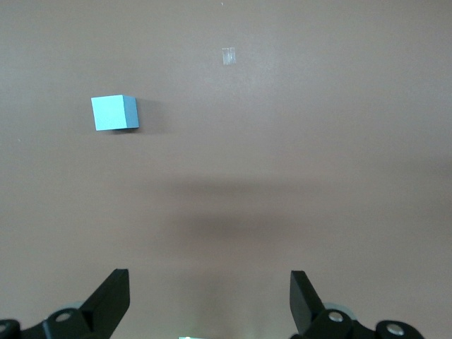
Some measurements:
Input: Determine the left-right offset of the blue block from the fingertips.
Options: left 197 mm | right 197 mm
Output: left 197 mm
Input: how far ahead of the gripper tips is the blue block along its axis
Options: 348 mm | 753 mm
Output: 348 mm
